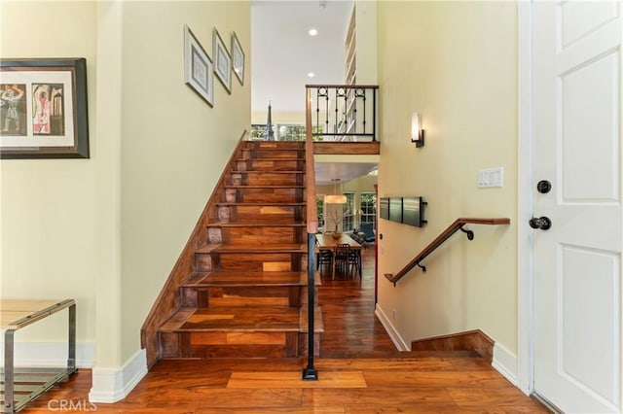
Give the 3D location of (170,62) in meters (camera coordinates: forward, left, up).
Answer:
(2.06, 0.98, 1.00)

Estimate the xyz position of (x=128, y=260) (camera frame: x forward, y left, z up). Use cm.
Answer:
(155, 95, -28)

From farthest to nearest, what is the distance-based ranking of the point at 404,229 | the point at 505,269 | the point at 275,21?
the point at 275,21 > the point at 404,229 > the point at 505,269

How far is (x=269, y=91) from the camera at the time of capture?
8.85m

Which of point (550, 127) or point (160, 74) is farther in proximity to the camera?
point (160, 74)

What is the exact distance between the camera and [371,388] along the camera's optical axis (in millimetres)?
1479

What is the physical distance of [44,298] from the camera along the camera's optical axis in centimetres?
162

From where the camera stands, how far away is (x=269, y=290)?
2.18m

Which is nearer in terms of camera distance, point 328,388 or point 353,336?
point 328,388

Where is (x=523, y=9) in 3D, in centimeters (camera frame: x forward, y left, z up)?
(150, -107, 100)

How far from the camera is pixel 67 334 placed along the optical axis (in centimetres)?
165

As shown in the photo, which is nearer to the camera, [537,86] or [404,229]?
[537,86]

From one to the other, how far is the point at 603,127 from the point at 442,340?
1.66m

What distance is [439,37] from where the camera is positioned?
2295mm

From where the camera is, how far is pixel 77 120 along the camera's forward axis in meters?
1.58

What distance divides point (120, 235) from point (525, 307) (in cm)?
208

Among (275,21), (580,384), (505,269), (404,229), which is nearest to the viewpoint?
(580,384)

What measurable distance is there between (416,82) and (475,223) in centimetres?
164

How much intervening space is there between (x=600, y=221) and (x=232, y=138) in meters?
3.62

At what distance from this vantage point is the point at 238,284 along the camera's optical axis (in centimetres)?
217

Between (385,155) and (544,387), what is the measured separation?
2890 mm

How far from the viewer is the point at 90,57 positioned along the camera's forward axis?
1.59 meters

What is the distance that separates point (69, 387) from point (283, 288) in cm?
126
